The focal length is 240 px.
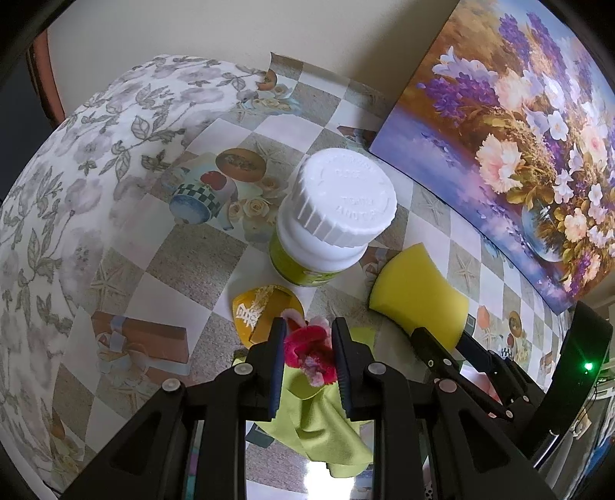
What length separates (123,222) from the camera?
0.17 metres

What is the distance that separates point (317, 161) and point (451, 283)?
21.6 centimetres

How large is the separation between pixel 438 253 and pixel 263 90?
0.32 metres

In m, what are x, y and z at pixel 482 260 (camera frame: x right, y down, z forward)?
(0.245, -0.004, 0.261)

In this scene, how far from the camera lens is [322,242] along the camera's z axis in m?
0.12

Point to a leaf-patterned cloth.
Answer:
(77, 162)

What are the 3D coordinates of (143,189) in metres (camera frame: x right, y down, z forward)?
(-0.158, -0.073, 0.181)

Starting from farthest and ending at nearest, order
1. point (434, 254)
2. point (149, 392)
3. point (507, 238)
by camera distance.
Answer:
point (507, 238) > point (434, 254) > point (149, 392)

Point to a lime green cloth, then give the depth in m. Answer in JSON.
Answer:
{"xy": [319, 419], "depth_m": 0.147}

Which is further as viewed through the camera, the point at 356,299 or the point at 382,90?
the point at 382,90

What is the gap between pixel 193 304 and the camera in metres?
0.16

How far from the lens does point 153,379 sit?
0.447 ft

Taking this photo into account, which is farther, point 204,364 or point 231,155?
point 231,155

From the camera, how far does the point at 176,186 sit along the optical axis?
0.19 metres

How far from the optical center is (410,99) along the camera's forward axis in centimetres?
19.6

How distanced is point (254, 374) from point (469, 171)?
12.27 inches

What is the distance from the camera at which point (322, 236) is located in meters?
0.11

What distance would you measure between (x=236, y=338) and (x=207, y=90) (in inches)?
12.62

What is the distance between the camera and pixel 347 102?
262mm
